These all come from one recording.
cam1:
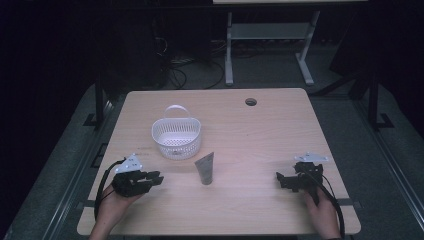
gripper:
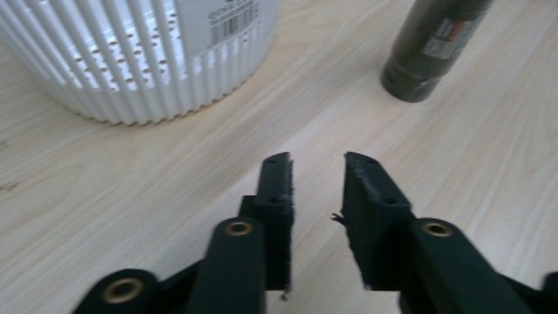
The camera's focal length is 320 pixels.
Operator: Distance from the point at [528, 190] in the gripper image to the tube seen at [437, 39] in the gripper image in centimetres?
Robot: Around 10.4cm.
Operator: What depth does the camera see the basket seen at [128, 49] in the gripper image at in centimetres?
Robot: Around 13.2cm.
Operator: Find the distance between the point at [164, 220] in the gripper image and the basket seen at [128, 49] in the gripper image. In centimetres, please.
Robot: Around 7.8cm.
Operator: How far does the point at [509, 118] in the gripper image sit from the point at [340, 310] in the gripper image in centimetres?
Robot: Around 17.6cm.
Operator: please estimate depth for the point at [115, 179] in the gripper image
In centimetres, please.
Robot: Around 16.2cm.
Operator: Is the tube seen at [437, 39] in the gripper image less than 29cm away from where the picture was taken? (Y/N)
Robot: Y.
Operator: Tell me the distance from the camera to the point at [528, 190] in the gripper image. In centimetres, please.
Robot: Around 17.9cm.
